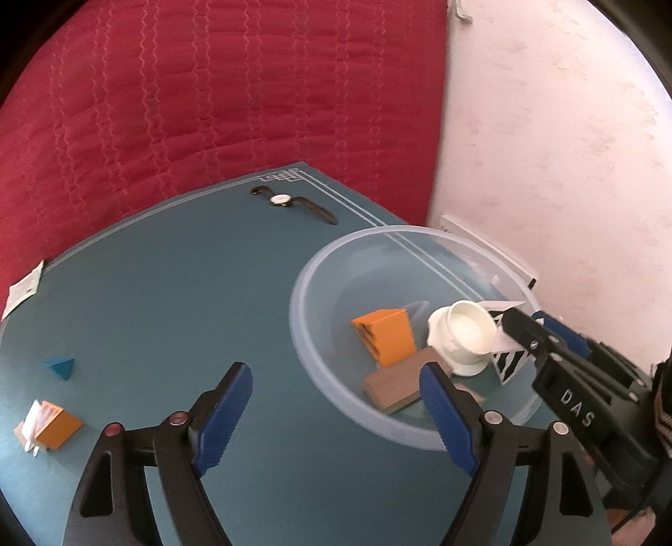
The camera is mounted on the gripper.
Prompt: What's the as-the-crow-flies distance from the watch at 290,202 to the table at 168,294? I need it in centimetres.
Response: approximately 21.5 cm

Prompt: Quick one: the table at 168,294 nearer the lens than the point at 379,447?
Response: no

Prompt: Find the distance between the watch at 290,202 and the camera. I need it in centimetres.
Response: approximately 35.7 cm

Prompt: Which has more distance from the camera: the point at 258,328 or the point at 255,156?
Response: the point at 255,156

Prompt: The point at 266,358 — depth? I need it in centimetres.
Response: approximately 18.5 cm

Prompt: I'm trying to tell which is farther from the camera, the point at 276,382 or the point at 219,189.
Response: the point at 219,189

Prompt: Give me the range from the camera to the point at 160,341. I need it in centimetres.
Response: approximately 18.7 cm

